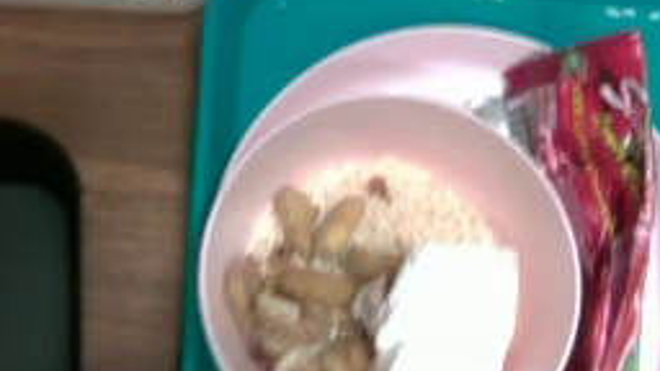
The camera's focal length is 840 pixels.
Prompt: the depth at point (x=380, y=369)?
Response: 0.253m

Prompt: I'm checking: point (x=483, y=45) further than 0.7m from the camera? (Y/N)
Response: N

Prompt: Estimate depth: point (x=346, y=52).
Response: 0.305m

